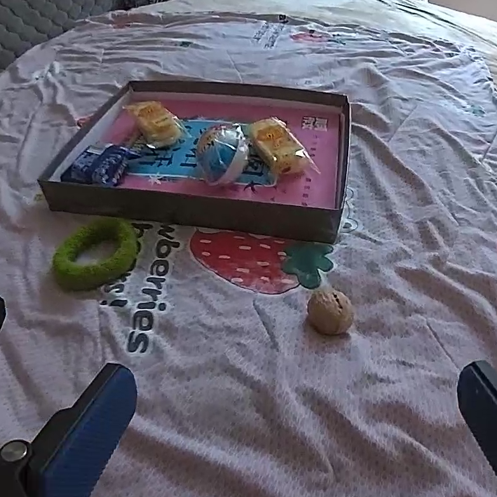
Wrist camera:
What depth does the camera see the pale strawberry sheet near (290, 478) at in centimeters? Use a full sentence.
From where the picture was taken, the pale strawberry sheet near (290, 478) is about 18.9cm away.

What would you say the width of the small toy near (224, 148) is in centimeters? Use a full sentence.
Width-wise, the small toy near (224, 148) comes in at 4.7cm.

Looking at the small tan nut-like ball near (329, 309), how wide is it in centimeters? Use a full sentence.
The small tan nut-like ball near (329, 309) has a width of 3.1cm.

